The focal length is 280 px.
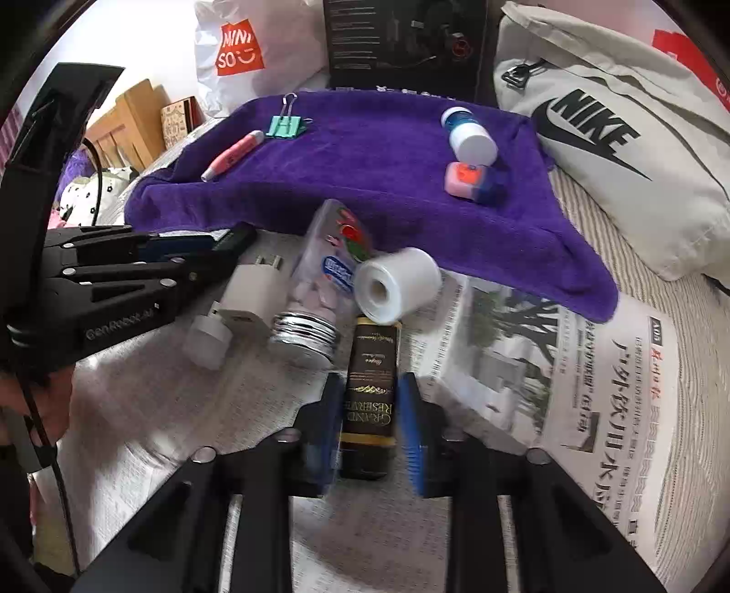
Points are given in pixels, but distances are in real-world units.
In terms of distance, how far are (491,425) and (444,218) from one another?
104 millimetres

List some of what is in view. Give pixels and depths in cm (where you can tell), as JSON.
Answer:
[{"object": "white tape roll", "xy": [394, 283], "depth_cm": 11.7}, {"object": "clear jar", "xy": [319, 283]}, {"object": "white plug", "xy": [248, 297], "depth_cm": 12.6}]

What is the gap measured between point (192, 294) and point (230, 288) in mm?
45

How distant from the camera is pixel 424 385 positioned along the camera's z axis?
5.01 inches

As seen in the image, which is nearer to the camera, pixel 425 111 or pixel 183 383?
pixel 183 383

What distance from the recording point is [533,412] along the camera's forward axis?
116 millimetres

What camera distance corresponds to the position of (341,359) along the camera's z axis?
0.13 m

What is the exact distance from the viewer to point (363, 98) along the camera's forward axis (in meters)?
0.25

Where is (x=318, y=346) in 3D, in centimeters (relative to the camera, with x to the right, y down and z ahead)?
(-2.1, 1.5, 11.3)

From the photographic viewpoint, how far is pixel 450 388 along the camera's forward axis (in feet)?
0.41

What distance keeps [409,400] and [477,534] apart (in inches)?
2.31

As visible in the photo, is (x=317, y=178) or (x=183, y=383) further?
(x=317, y=178)

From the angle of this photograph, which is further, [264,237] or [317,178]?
[317,178]

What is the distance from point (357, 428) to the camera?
0.11 metres

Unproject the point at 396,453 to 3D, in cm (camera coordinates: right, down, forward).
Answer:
(1.1, 6.2, 11.0)

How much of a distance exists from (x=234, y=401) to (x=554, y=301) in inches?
7.39

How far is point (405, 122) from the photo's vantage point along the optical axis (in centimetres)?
25.4

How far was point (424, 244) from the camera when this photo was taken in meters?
0.15
